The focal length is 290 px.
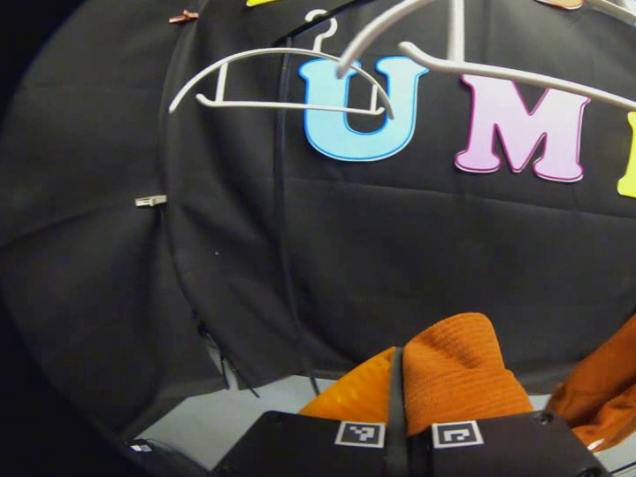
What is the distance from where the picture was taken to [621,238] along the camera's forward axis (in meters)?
0.444

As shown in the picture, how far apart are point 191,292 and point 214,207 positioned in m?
0.359

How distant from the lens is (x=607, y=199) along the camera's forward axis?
43.6 cm

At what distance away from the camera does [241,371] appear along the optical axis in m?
1.044

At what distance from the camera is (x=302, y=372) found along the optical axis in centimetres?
116.5

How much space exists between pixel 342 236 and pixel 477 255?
364mm

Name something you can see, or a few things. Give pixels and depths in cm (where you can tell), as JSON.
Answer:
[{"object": "orange knitted garment", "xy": [454, 377], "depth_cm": 9.6}, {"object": "bare white hanger", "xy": [551, 45]}]

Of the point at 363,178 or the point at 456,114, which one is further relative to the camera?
the point at 363,178

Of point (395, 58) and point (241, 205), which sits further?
point (241, 205)

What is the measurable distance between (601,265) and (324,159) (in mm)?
874

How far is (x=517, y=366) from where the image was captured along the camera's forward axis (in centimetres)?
72.2

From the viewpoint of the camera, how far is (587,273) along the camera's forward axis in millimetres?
526

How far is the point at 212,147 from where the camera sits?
32.29 inches

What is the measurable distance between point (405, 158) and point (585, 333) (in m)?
0.905

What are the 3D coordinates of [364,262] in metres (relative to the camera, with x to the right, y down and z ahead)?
(0.127, 0.075, 0.769)

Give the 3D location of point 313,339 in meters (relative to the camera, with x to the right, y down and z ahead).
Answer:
(-0.037, 0.408, 0.968)

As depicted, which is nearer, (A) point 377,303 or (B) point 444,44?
(B) point 444,44

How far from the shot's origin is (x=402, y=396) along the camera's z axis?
0.314ft
